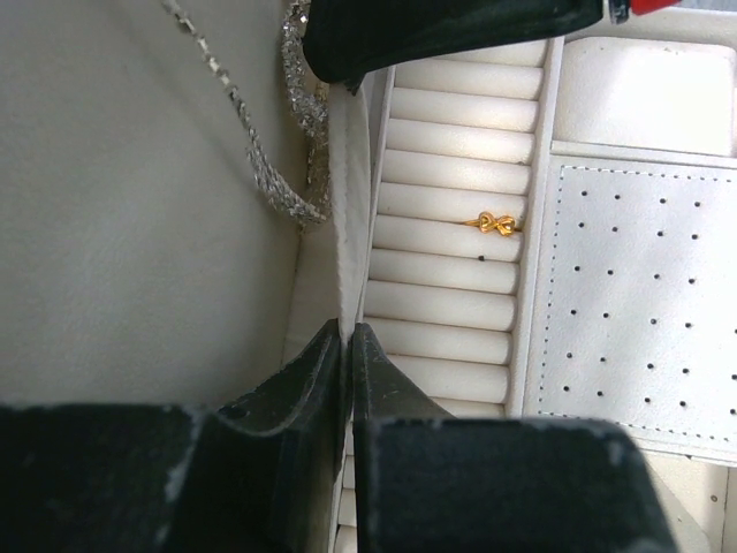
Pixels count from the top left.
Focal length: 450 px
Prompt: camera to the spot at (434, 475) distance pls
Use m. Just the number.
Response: 0.031

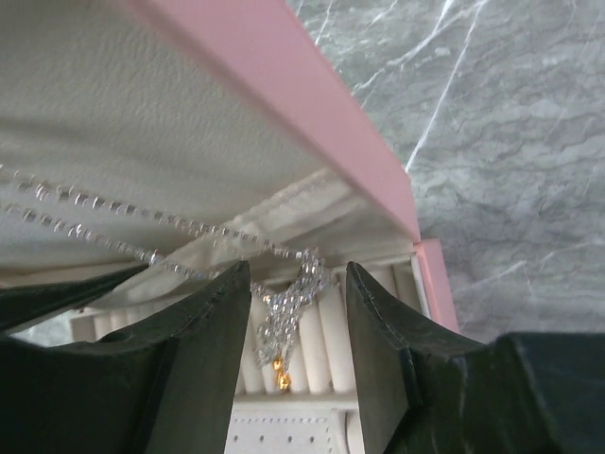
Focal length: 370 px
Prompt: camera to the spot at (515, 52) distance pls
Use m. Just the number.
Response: 0.210

